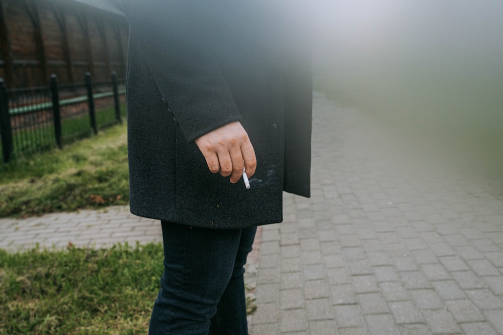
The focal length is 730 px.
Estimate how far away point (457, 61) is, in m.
1.43
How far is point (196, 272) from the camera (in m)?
2.10
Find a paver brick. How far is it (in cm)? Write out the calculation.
Location: (464, 311)
Edges: (444, 303), (483, 319)
Size in the image = √((483 − 444)² + (319 − 303)²) = 42 px
Real size ≈ 17.8 cm
Depth = focal length × real size / size in the image = 730 × 17.8 / 42 = 309.4 cm
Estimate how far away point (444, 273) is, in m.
3.38
